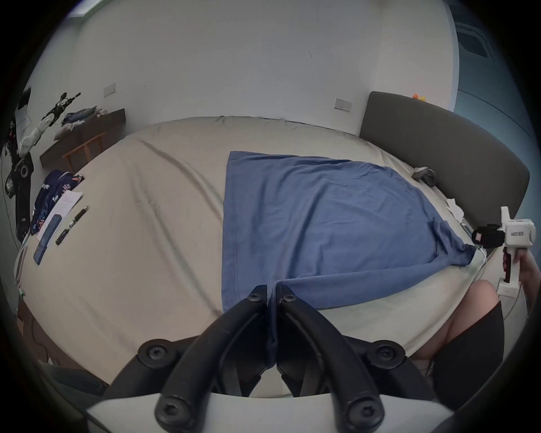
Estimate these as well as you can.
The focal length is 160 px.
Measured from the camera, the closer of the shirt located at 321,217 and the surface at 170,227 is the surface at 170,227.
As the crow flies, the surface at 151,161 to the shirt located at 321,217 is 53.7 centimeters.
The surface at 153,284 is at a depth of 15.6 centimeters.
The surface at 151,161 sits 41.4 centimeters from the camera.
